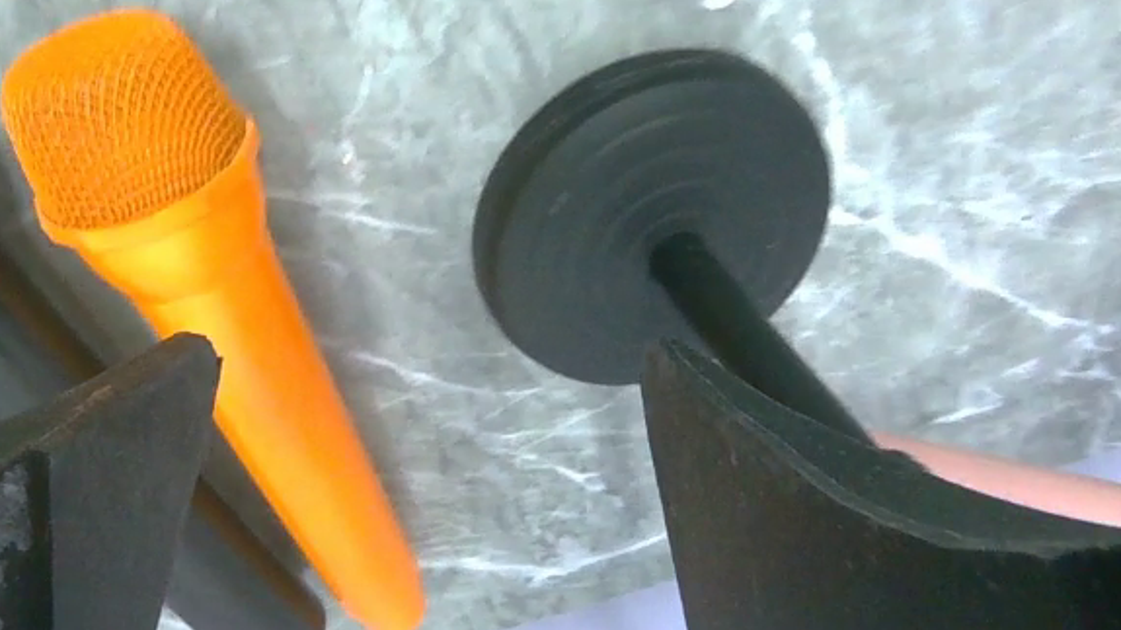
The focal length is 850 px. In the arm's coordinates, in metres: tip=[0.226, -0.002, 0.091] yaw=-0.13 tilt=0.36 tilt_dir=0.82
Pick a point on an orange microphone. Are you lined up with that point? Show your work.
Orange microphone: at (131, 133)
Going straight down, the gripper lands at: (359, 138)
Error right in the image ≈ -0.050 m
Error up in the image ≈ 0.024 m
Image right, in the arm's axes = (cos(yaw), sin(yaw)) = (cos(-0.13), sin(-0.13)) = (0.992, -0.130)
Image up, in the arm's axes = (-sin(yaw), cos(yaw)) = (0.130, 0.992)
Move = error right * image right + error up * image up = -0.050 * (0.992, -0.130) + 0.024 * (0.130, 0.992) = (-0.046, 0.030) m
Goal = tip + move = (0.226, -0.002) + (-0.046, 0.030) = (0.180, 0.028) m
Length of the move = sqrt((-0.046)^2 + 0.030^2) = 0.055 m
Lined up (within 0.02 m)? 0.055 >= 0.02, so no
